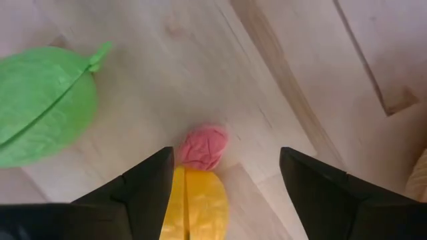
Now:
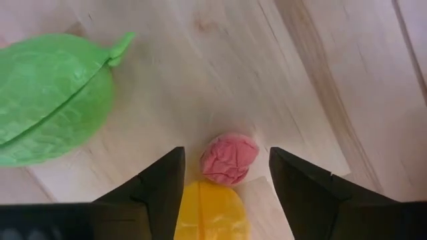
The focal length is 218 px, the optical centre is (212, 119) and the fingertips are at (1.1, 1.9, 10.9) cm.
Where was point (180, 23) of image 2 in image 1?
[151, 28]
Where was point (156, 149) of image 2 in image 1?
[139, 143]
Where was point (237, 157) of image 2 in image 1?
[209, 145]
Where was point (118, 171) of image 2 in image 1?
[106, 165]
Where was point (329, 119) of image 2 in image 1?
[293, 110]
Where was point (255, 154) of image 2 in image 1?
[225, 141]
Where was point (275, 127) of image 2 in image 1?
[245, 117]
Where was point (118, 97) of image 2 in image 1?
[101, 98]
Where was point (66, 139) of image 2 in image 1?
[55, 137]
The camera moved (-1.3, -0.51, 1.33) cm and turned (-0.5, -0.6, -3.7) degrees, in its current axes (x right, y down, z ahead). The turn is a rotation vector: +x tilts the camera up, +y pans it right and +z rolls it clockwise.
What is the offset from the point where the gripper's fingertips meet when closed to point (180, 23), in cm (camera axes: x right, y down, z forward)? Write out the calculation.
In image 1: (151, 28)
Lens distortion: small
Corrected for the turn = (151, 28) rotated by (0.5, 0.6, 3.7) degrees = (159, 22)
Parallax in x = 159 − 180 = -21 px
Pixels from centre = 159 − 212 = -53 px
Depth = (focal length × move right − pixels from centre × move ahead) / parallax = (218 × (-1.3) − (-53) × 1.33) / (-21) = (-283.4 − (-70.49)) / (-21) = -212.91 / (-21) = 10.1 cm
Right of the camera = (x − centre x) × depth / focal length = (180 − 212) × 10.1 / 218 = -1.5 cm
Down from the camera = (y − centre y) × depth / focal length = (23 − 119) × 10.1 / 218 = -4.4 cm
Offset = (right, down, depth) − fingertips = (-1.5, -4.4, 10.1) − (1.1, 1.9, 10.9) = (-2.6, -6.3, -0.8) cm
Between the fingers? no
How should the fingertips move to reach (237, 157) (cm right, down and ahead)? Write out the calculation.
In image 1: (209, 145)
Lens distortion: small
Corrected for the turn = (209, 145) rotated by (0.5, 0.6, 3.7) degrees = (210, 143)
Parallax in x = 210 − 237 = -27 px
Pixels from centre = 210 − 212 = -2 px
Depth = (focal length × move right − pixels from centre × move ahead) / parallax = (218 × (-1.3) − (-2) × 1.33) / (-27) = (-283.4 − (-2.66)) / (-27) = -280.74 / (-27) = 10.4 cm
Right of the camera = (x − centre x) × depth / focal length = (237 − 212) × 10.4 / 218 = 1.2 cm
Down from the camera = (y − centre y) × depth / focal length = (157 − 119) × 10.4 / 218 = 1.8 cm
Offset = (right, down, depth) − fingertips = (1.2, 1.8, 10.4) − (1.1, 1.9, 10.9) = (0.1, -0.1, -0.5) cm
Between the fingers? yes
